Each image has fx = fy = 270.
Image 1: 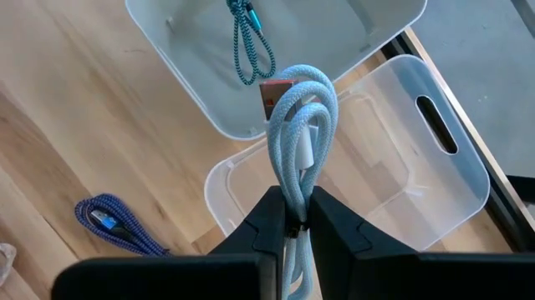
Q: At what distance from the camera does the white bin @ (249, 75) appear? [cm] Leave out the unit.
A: 26.7
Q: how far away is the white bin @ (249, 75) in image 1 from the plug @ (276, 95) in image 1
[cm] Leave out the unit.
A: 19.1
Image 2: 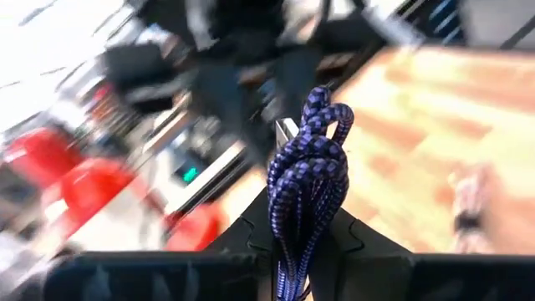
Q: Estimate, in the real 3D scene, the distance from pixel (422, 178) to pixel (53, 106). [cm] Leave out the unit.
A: 546.8
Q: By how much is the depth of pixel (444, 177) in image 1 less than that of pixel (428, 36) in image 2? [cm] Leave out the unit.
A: 41.4
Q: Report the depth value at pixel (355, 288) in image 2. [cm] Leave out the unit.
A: 5.2
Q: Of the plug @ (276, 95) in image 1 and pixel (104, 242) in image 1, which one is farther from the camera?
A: pixel (104, 242) in image 1
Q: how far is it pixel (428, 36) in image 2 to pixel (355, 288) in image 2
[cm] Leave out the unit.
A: 84.2
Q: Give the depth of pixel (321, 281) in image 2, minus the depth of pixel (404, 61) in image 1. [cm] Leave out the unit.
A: -13.6
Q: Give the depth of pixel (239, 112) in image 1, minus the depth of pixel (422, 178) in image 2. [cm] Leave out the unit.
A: -12.1
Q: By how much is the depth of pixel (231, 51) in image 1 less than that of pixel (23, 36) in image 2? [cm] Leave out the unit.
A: 339.8
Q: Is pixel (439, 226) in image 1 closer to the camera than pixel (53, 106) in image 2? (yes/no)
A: yes
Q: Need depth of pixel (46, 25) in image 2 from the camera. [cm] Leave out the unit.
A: 362.9
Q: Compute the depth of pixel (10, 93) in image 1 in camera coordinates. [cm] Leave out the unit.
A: 24.1
